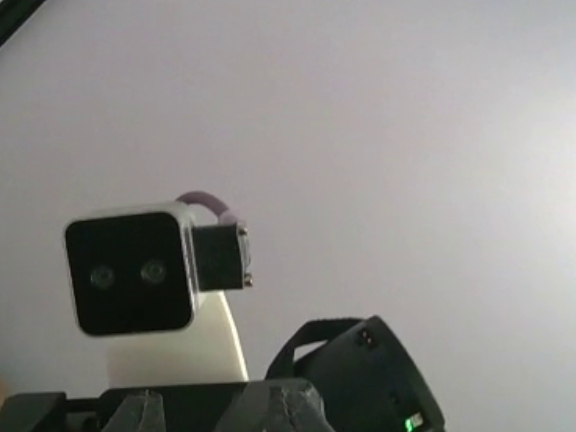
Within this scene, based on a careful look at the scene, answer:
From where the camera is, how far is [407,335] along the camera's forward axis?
736 mm

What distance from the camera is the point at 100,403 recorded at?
0.647ft

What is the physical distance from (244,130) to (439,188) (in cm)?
24.1

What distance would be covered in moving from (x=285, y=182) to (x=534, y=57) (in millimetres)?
321

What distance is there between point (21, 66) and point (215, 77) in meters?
0.27

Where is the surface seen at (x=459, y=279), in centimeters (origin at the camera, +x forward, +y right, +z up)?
(73.7, 19.5, -7.3)

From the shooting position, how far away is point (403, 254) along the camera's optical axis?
74.2 cm

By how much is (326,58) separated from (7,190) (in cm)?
45.0

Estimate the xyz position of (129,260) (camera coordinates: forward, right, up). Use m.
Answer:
(0.202, -0.053, -0.015)

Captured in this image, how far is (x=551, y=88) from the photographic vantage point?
0.74 metres

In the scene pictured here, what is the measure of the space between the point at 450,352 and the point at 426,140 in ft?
0.81

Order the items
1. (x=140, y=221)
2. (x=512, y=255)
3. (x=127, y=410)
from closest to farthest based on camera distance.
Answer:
(x=127, y=410) → (x=140, y=221) → (x=512, y=255)

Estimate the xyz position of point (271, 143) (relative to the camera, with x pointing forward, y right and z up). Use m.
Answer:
(0.759, -0.022, 0.090)

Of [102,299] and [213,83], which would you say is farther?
[213,83]

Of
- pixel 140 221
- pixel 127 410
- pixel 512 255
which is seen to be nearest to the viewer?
pixel 127 410

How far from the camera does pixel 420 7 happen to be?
29.68 inches

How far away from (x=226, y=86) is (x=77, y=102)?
200mm

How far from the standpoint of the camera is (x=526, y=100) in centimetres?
73.9

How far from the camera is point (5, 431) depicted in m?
0.16

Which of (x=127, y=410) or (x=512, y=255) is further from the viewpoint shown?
(x=512, y=255)

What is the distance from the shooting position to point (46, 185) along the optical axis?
778mm

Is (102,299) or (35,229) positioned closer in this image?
(102,299)

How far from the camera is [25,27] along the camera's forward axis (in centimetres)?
79.1
